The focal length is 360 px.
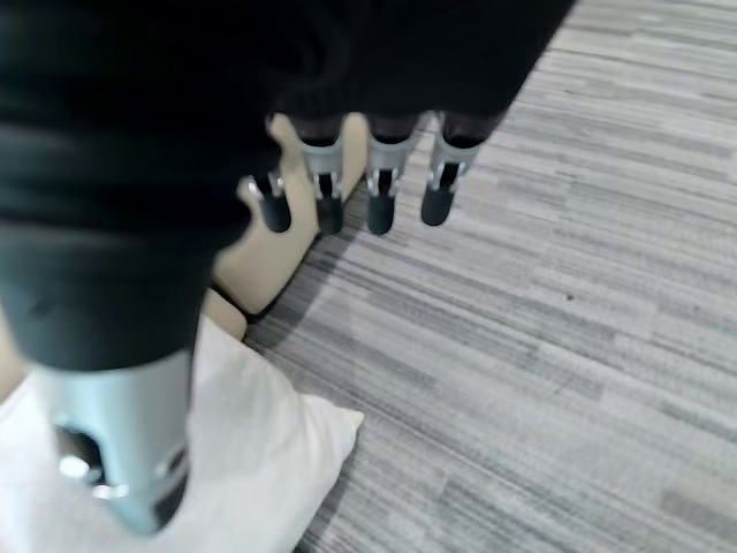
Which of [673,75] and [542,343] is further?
[673,75]

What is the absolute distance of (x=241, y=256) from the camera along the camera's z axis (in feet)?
1.778

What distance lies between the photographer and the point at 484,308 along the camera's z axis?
0.602 meters

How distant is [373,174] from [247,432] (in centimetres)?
32.3

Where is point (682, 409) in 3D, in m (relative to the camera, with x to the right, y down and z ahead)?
(0.433, 0.151, 0.474)

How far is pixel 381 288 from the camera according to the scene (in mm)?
659

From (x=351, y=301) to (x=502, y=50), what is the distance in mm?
598

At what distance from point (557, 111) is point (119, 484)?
973 mm

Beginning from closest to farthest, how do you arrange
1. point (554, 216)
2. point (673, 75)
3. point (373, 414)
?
point (373, 414) < point (554, 216) < point (673, 75)

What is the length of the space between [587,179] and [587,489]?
21.24 inches

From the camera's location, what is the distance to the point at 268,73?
54mm

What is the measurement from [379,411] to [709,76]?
3.214ft

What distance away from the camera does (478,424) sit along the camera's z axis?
51.8 cm

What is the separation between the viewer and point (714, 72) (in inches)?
29.66

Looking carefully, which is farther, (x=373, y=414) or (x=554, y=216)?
(x=554, y=216)

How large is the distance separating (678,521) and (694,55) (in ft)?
3.132

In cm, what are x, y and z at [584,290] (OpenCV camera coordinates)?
(37.3, -0.5, 58.4)

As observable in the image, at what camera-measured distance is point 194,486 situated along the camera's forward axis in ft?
1.120

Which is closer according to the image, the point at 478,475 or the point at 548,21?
the point at 548,21

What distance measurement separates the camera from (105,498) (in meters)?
0.068

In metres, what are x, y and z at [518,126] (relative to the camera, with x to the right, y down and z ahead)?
(0.363, -0.364, 0.791)

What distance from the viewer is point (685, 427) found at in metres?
0.463

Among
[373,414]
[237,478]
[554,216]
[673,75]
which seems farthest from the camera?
[673,75]
